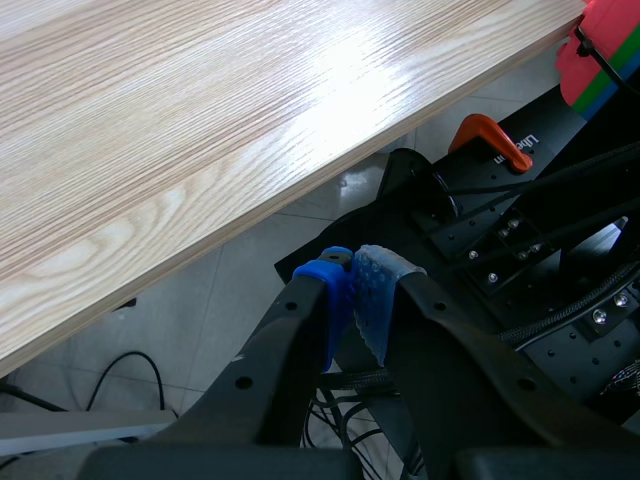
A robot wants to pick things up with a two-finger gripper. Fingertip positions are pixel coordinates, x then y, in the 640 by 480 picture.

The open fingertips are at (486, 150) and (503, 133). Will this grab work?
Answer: Yes

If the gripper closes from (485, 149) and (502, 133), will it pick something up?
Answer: Yes

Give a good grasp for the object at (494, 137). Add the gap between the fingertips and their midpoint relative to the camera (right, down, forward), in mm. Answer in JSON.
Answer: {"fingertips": [[468, 144], [518, 137]], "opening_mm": 63, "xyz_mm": [209, -132, 480]}

